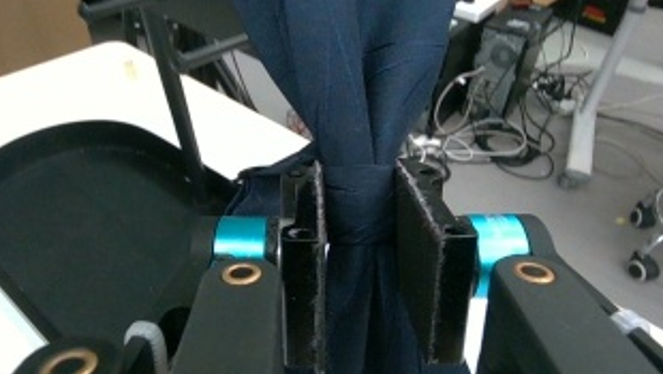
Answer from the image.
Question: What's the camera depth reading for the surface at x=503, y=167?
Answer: 151.6 centimeters.

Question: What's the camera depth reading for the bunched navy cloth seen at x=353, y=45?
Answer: 8.1 centimeters.

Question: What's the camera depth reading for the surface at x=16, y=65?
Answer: 165.6 centimeters.

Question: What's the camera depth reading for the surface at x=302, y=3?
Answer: 8.1 centimeters.

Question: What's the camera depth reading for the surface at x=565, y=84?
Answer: 187.0 centimeters.

